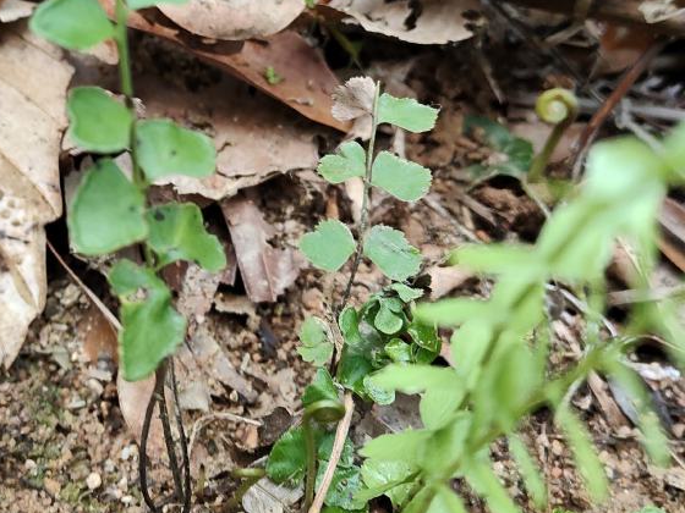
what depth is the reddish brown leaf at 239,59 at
about 28.3 cm
